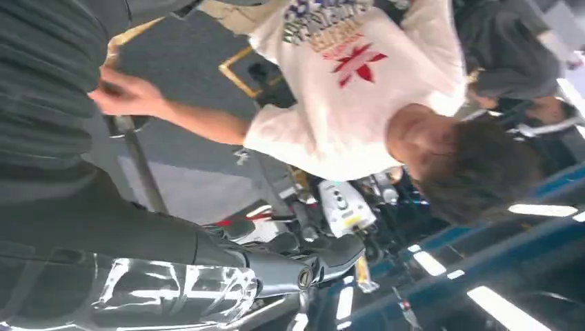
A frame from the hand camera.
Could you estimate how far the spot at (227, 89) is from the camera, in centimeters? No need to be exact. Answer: 228
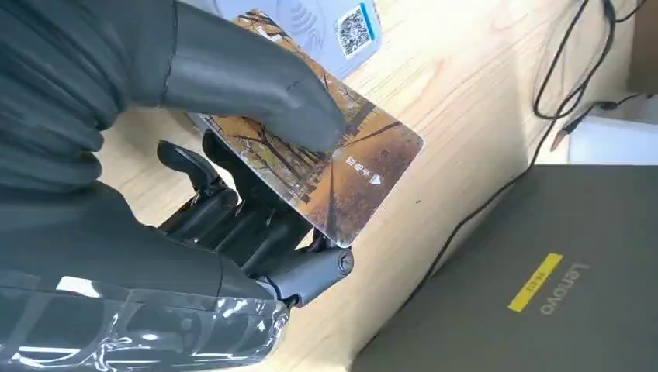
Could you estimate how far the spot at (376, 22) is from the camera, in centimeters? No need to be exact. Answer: 20
